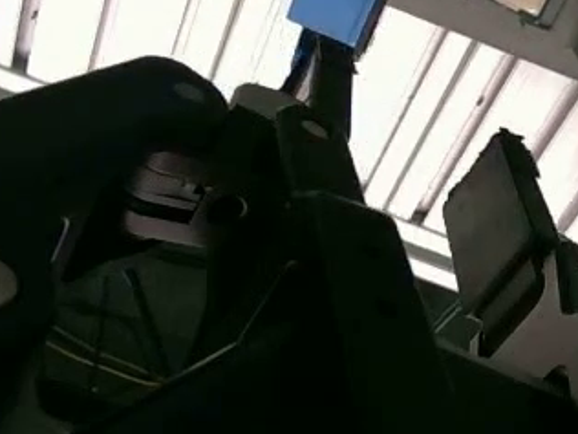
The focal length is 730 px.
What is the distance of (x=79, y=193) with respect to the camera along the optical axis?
0.09 meters

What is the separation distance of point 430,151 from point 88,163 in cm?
33.3

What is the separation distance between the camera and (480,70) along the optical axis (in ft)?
1.22

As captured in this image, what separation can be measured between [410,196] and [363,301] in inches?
13.79

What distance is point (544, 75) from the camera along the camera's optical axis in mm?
368

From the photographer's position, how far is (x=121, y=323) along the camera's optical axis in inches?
63.13

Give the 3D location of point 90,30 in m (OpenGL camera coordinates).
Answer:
(-0.104, 0.099, -0.391)

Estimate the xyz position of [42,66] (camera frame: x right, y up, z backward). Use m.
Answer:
(-0.134, 0.082, -0.407)

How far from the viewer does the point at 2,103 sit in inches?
3.59

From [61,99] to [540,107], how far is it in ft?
1.08

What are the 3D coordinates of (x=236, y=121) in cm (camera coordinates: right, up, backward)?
(-0.8, 1.5, -11.2)

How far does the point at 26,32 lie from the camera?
400 millimetres

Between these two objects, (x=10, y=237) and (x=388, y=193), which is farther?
(x=388, y=193)

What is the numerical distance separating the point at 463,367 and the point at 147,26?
13.16 inches

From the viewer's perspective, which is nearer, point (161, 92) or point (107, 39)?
point (161, 92)

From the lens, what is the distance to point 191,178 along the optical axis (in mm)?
103

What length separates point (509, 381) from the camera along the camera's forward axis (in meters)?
0.09

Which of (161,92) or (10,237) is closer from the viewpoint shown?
(10,237)

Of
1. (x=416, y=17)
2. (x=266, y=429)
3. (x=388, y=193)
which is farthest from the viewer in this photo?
(x=388, y=193)

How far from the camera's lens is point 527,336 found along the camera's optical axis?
0.370ft

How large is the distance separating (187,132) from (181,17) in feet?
0.96

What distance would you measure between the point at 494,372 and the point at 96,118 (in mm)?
59

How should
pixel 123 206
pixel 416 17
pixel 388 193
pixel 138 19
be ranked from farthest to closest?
pixel 388 193 > pixel 138 19 > pixel 416 17 > pixel 123 206
